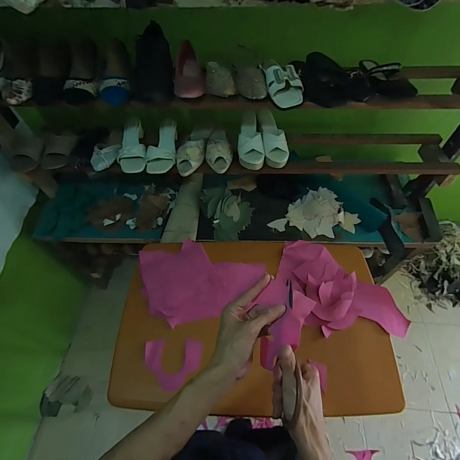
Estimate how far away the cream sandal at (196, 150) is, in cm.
92.1
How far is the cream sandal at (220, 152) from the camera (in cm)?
92.5
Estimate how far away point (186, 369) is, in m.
0.704
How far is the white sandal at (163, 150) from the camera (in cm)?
92.4
